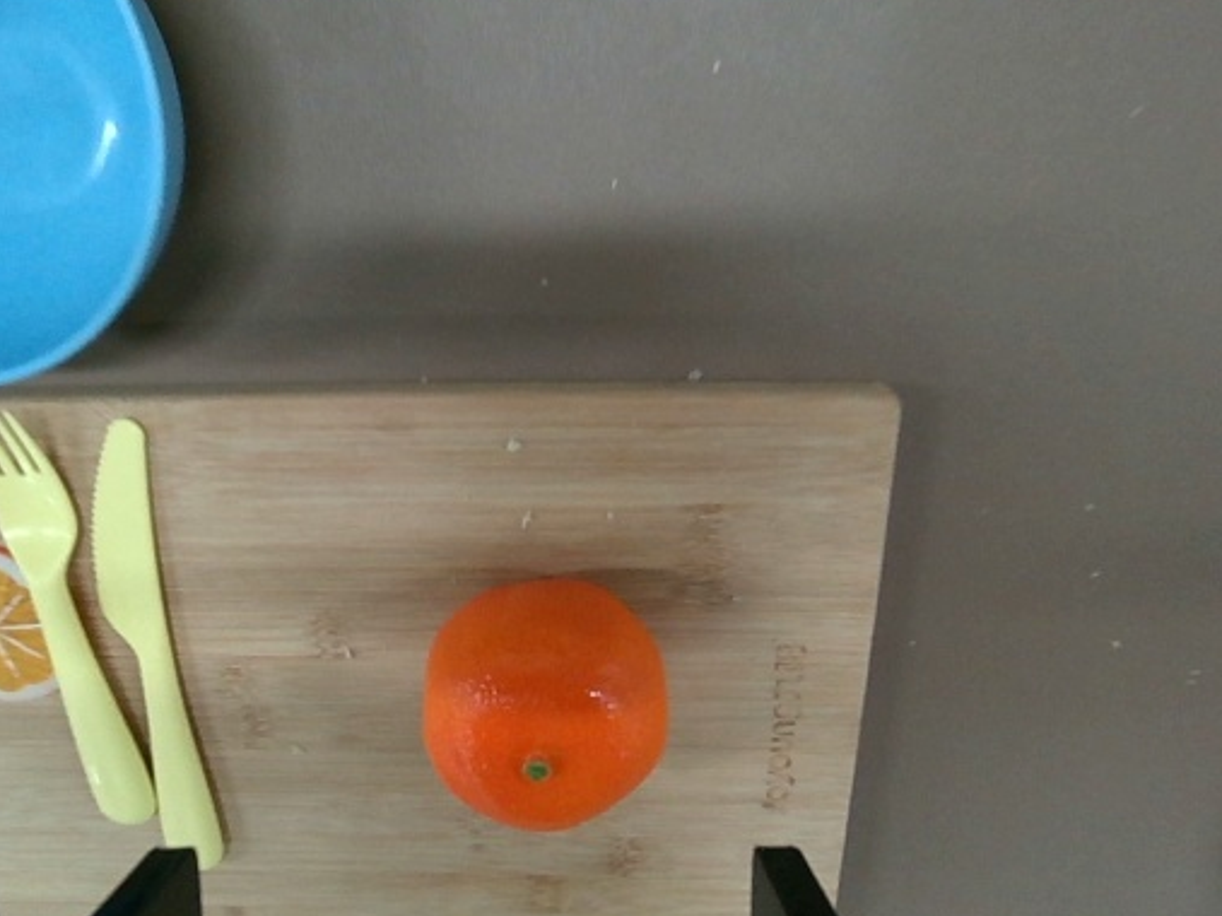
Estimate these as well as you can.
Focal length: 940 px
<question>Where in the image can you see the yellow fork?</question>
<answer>column 49, row 599</answer>
